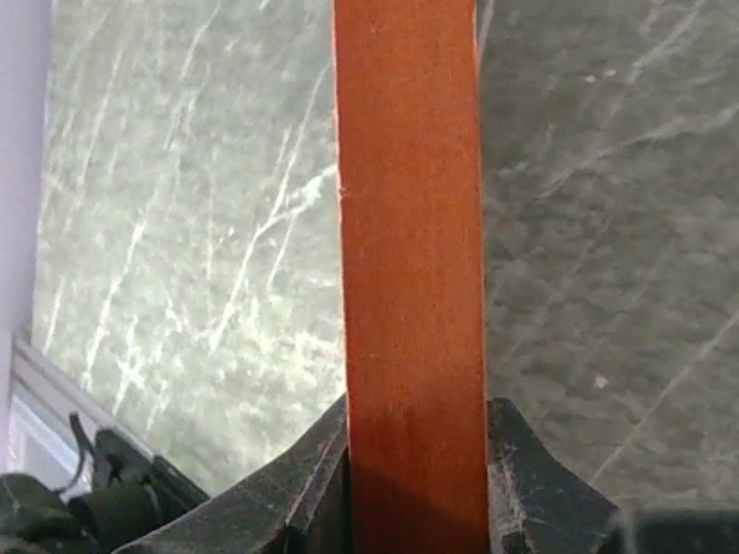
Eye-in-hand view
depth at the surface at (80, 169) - 74 cm
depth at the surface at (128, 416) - 71 cm
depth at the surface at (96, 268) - 73 cm
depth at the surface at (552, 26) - 38 cm
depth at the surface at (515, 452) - 10 cm
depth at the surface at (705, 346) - 33 cm
